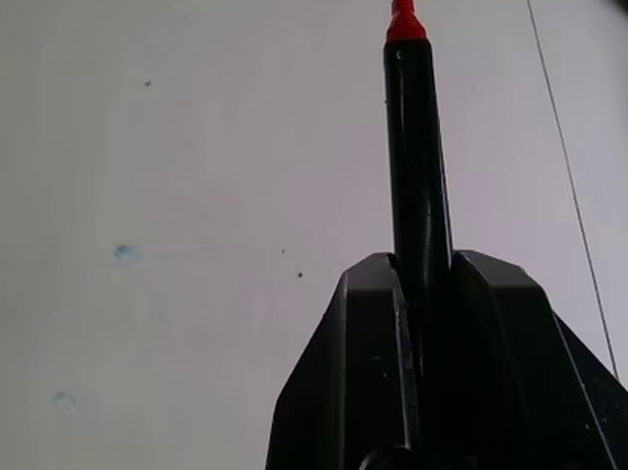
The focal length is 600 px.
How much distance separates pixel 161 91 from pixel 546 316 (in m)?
0.163

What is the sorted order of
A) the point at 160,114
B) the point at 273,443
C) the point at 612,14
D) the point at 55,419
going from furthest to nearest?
the point at 612,14
the point at 160,114
the point at 55,419
the point at 273,443

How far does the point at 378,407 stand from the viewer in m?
0.060

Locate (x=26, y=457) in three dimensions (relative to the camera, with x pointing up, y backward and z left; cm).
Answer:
(-5.1, -13.6, 6.5)

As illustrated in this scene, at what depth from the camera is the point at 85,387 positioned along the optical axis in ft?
0.488

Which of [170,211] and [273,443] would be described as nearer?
[273,443]

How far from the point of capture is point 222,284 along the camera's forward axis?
17.9cm

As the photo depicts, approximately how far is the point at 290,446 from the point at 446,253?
0.134 feet

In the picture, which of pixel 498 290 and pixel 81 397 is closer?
pixel 498 290

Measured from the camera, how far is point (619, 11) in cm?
42.6

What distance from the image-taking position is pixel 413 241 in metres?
0.090

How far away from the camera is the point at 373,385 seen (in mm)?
62

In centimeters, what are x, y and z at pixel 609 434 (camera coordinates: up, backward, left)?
(-2.0, -5.9, -3.0)

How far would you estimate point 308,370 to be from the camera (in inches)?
2.69

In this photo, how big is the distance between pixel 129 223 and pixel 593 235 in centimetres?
22.7

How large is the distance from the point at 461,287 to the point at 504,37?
0.288 metres

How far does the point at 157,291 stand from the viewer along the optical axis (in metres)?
0.169

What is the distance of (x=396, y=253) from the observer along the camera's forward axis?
91 mm

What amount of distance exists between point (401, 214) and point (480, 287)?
0.021 meters

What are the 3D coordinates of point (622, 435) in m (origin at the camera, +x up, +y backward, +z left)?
(-0.021, -0.059, -0.031)

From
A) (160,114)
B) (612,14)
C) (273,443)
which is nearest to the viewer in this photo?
(273,443)

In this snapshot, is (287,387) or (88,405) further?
(88,405)
